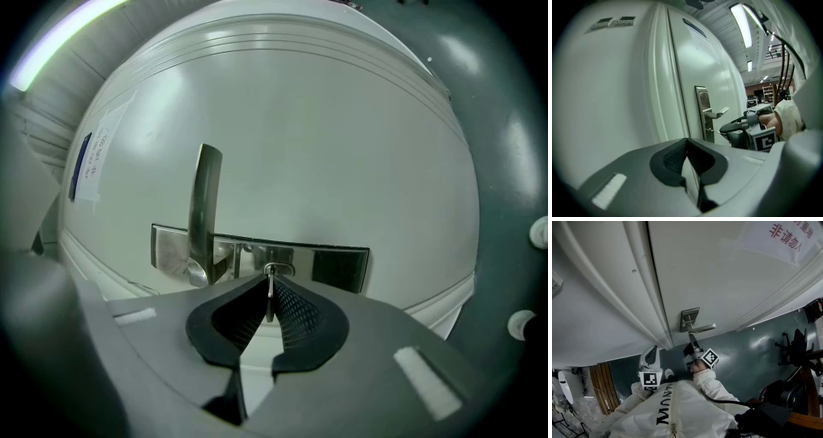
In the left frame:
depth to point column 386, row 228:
168 mm
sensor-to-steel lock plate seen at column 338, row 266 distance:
157 mm
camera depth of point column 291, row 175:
168 mm
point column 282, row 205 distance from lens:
166 mm
